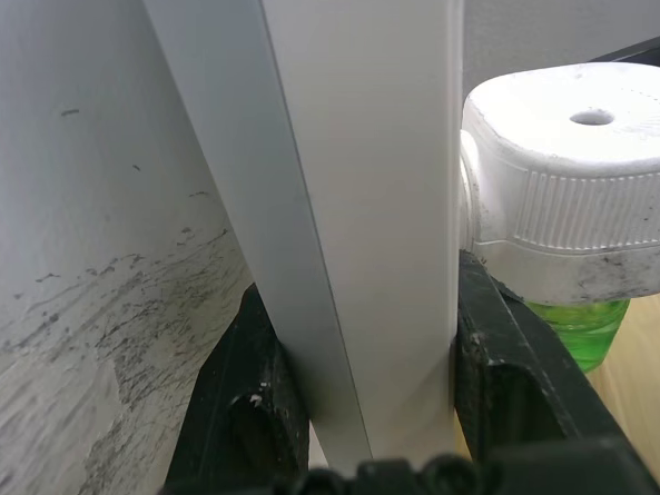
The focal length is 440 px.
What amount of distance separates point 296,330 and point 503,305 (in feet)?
0.106

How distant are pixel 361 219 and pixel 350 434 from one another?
45mm

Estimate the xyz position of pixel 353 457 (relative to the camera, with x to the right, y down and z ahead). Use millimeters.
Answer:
(5, 41, 85)

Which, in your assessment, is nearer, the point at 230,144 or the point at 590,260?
the point at 230,144

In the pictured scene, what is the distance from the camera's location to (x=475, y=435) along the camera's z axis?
0.213ft

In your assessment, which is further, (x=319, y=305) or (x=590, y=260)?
(x=590, y=260)

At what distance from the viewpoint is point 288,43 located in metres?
0.048

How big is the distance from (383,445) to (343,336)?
3.1 cm

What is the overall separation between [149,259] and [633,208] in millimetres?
91

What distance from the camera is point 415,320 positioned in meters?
0.063

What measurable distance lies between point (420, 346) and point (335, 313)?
15 mm

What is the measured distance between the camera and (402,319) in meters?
0.063

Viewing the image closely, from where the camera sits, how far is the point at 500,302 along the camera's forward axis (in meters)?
0.068

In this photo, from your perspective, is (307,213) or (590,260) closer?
(307,213)

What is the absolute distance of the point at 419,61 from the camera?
0.164ft

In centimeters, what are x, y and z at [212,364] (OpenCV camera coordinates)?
(-1.8, 1.8, 6.7)

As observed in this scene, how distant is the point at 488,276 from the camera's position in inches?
2.96

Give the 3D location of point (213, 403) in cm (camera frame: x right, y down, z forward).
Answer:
(-1.6, 2.2, 6.2)

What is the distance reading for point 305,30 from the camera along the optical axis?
47 millimetres

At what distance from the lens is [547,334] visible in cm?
6.2

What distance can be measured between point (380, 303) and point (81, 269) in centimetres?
5.3
